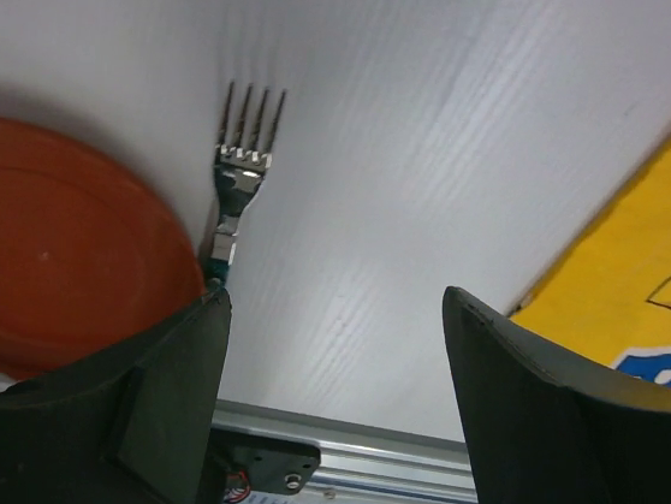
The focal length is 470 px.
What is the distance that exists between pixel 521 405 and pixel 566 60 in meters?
0.157

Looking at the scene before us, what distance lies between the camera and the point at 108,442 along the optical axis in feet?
0.237

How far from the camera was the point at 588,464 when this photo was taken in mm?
63

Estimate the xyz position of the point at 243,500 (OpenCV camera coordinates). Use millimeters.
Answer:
(-84, 226, 429)

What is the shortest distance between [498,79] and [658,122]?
0.078 m

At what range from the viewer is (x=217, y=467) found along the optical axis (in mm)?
357

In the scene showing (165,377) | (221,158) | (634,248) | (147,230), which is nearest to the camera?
(165,377)

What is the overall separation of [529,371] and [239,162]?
0.160 m

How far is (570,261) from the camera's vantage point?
0.841 feet

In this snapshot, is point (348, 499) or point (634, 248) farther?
point (348, 499)

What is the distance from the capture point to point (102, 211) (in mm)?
224

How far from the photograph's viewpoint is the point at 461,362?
0.127m

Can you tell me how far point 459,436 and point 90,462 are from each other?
359mm

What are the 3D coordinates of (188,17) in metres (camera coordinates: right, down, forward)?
(-0.055, -0.087, 0.170)

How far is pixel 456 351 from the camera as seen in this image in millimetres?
131

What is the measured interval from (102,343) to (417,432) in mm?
240

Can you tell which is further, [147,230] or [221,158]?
[147,230]

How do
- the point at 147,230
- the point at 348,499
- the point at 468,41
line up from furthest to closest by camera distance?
1. the point at 348,499
2. the point at 147,230
3. the point at 468,41

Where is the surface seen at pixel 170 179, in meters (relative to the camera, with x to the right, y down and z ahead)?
(-0.076, -0.033, 0.215)

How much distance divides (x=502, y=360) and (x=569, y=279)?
0.197 metres

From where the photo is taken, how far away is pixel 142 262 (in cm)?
24.5

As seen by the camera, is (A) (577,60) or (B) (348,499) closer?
(A) (577,60)

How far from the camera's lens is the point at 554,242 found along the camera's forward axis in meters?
0.248
